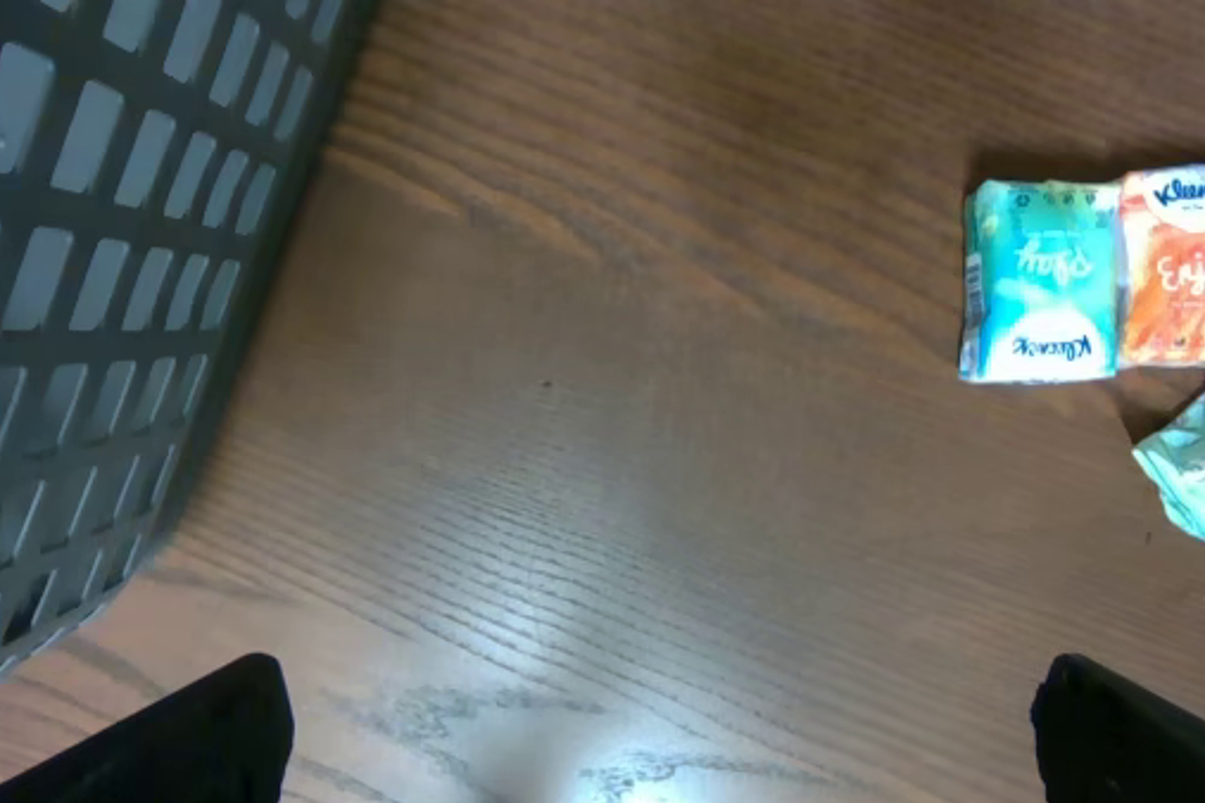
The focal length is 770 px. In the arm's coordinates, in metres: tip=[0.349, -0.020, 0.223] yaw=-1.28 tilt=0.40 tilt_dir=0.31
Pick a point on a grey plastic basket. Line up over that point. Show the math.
Grey plastic basket: at (108, 122)
Going straight down, the gripper lands at: (658, 477)
Gap right in the picture ≈ -0.133 m
Gap up in the picture ≈ 0.101 m
Picture right, in the arm's axes = (cos(yaw), sin(yaw)) = (cos(-1.28), sin(-1.28)) = (0.287, -0.958)
Picture up, in the arm's axes = (-sin(yaw), cos(yaw)) = (0.958, 0.287)
Move = gap right · picture right + gap up · picture up = -0.133 · (0.287, -0.958) + 0.101 · (0.958, 0.287) = (0.059, 0.156) m
Target = tip + move = (0.349, -0.020) + (0.059, 0.156) = (0.408, 0.136) m
Distance to move = √(0.059² + 0.156²) = 0.167 m
Lined up before the move (within 0.02 m)? 0.167 ≥ 0.02, so no
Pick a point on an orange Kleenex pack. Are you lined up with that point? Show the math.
Orange Kleenex pack: at (1189, 205)
Going straight down, the gripper lands at: (658, 477)
Gap right in the picture ≈ 0.195 m
Gap up in the picture ≈ 0.108 m
Picture right, in the arm's axes = (cos(yaw), sin(yaw)) = (cos(-1.28), sin(-1.28)) = (0.287, -0.958)
Picture up, in the arm's axes = (-sin(yaw), cos(yaw)) = (0.958, 0.287)
Move = gap right · picture right + gap up · picture up = 0.195 · (0.287, -0.958) + 0.108 · (0.958, 0.287) = (0.159, -0.156) m
Target = tip + move = (0.349, -0.020) + (0.159, -0.156) = (0.508, -0.176) m
Distance to move = √(0.159² + (-0.156)²) = 0.223 m
Lined up (within 0.02 m)? 0.223 ≥ 0.02, so no
